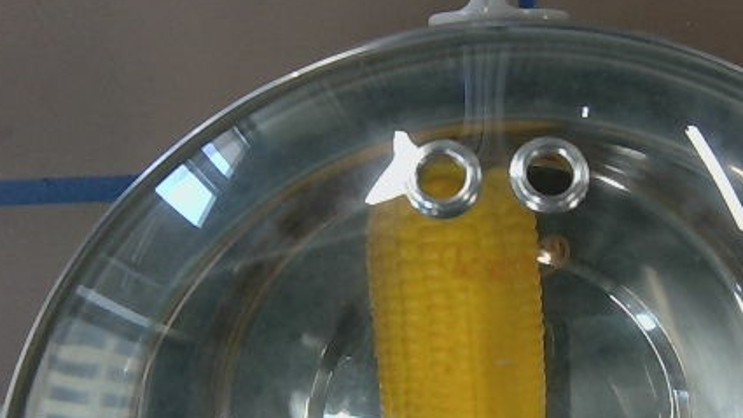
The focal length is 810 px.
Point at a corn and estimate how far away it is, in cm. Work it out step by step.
Pixel: (457, 280)
Opposite edges: (374, 338), (541, 324)
Span in pixels = √((541 - 374)² + (338 - 324)²) = 168 px
Actual span ≈ 4.9 cm
Distance from the camera = focal length × actual span / span in pixels = 810 × 4.9 / 168 = 23.6 cm
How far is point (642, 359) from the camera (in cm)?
28.7
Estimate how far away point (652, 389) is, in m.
0.288
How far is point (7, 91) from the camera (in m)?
0.306
